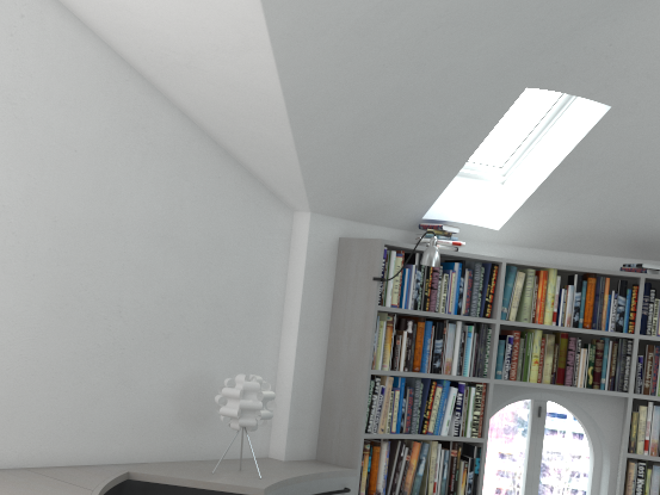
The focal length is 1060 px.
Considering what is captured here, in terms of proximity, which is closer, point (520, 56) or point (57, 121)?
point (57, 121)

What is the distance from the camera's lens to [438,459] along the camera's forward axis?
658 centimetres

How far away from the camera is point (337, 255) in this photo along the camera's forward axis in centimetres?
646

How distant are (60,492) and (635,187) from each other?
392 cm

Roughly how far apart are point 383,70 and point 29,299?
2.03 meters

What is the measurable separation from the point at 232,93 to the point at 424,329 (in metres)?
2.06

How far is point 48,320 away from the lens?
5112mm

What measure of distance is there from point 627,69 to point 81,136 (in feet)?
9.55

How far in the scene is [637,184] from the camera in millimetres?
6504

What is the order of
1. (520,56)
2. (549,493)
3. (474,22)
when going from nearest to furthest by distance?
(474,22), (520,56), (549,493)

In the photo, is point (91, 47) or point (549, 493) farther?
point (549, 493)

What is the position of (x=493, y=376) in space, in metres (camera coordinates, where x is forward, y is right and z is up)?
(6.66, 1.04, -0.82)

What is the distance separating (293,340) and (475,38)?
2.09 metres

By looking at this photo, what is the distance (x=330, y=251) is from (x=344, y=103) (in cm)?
130

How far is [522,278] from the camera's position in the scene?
6.77 meters

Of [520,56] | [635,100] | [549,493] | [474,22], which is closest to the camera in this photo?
[474,22]

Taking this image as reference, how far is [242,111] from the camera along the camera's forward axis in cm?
543

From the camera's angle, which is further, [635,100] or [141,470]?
[635,100]

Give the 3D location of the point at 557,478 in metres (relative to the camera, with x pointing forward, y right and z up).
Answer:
(23.93, 5.22, -5.30)

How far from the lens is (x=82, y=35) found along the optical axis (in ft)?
17.1

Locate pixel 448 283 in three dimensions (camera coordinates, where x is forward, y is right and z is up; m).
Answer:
(6.61, 0.74, -0.23)

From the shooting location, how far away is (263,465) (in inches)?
232

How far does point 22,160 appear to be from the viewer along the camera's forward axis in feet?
16.4
